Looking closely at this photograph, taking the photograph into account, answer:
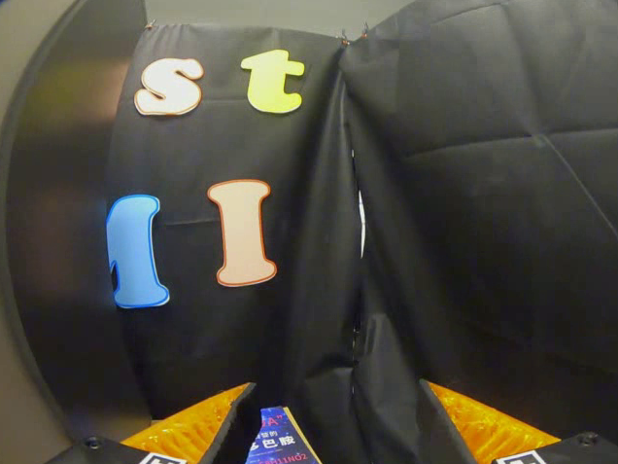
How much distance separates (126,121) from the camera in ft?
2.22

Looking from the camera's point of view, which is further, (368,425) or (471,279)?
(368,425)

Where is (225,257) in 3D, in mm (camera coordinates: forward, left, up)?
(821, 227, -75)

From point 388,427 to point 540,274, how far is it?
67.9cm

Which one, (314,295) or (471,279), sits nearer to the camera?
(471,279)

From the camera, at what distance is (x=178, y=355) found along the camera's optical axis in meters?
0.75

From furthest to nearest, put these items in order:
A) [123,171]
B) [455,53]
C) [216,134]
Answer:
[216,134] > [123,171] > [455,53]

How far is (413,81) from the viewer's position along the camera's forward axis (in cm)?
60.6

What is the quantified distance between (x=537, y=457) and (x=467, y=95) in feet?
1.99

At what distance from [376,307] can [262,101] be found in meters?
0.77

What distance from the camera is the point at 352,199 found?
87.7 cm

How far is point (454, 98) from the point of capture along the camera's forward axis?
0.51 meters

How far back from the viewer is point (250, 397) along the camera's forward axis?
0.429ft

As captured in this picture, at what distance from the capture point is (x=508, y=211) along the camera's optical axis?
1.381 ft

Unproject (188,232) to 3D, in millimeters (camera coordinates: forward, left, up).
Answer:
(774, 319, 2)

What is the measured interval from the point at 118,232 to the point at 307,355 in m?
0.67

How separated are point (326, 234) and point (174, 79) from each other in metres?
0.70

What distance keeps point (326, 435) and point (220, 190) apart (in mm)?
939

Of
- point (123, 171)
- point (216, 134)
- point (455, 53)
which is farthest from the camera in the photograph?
point (216, 134)

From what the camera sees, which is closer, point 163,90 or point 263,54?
point 163,90

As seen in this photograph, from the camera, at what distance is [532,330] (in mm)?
373

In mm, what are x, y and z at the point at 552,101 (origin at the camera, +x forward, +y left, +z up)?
(320, -354, 237)

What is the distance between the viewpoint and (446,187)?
54.6 centimetres
